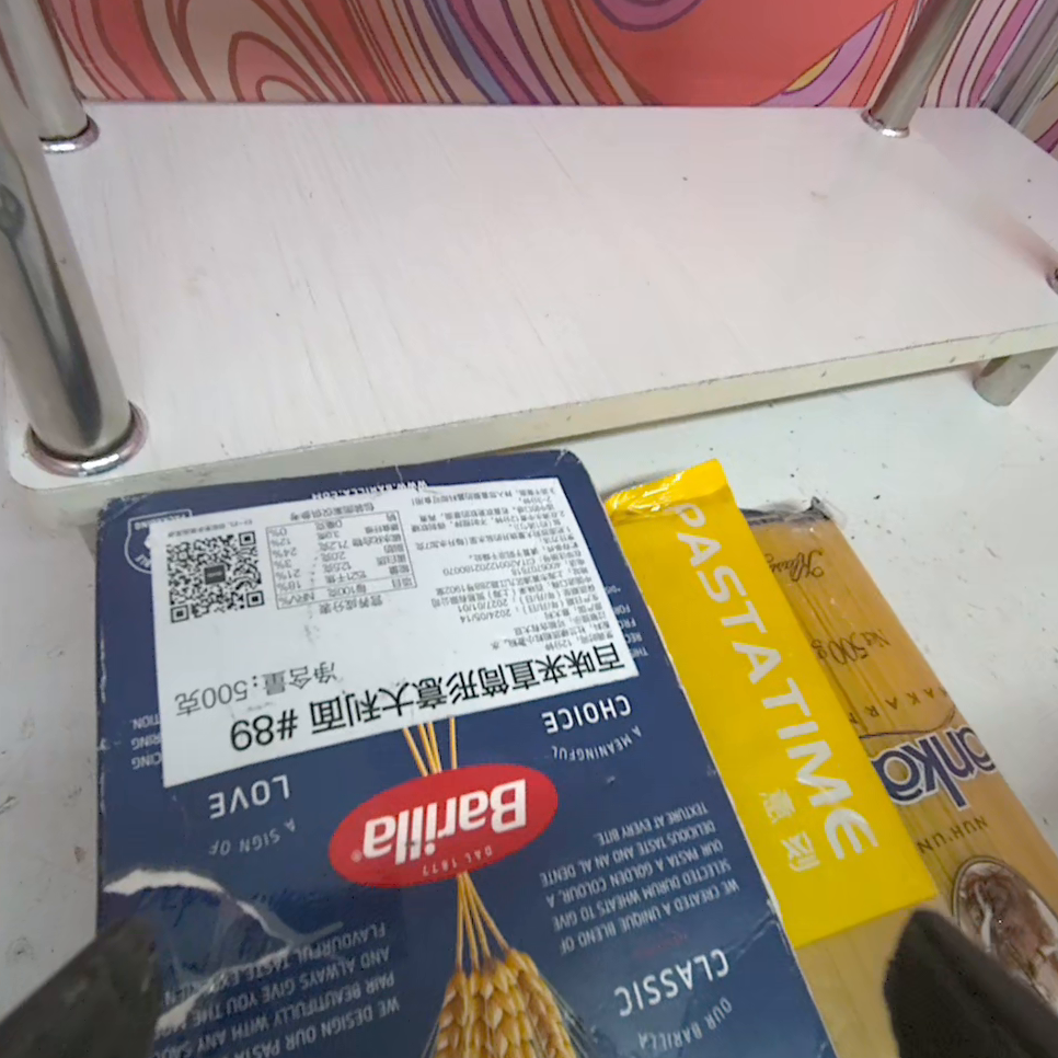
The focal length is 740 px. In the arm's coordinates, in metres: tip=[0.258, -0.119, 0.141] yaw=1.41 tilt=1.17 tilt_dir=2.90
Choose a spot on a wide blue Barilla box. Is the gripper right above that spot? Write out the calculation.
Wide blue Barilla box: at (487, 867)
Where the gripper would land: (455, 1037)
Offset right in the picture: about 0.004 m
Offset up in the picture: about 0.029 m
Picture right, in the arm's axes = (cos(yaw), sin(yaw)) = (cos(1.41), sin(1.41)) = (0.160, 0.987)
Picture up, in the arm's axes = (-sin(yaw), cos(yaw)) = (-0.987, 0.160)
Move = offset right * picture right + offset up * picture up = 0.004 * (0.160, 0.987) + 0.029 * (-0.987, 0.160) = (-0.028, 0.009) m
New position = tip + move = (0.258, -0.119) + (-0.028, 0.009) = (0.230, -0.110) m
Length of the move = sqrt((-0.028)^2 + 0.009^2) = 0.029 m
Lined up (within 0.02 m)? 0.029 >= 0.02, so no
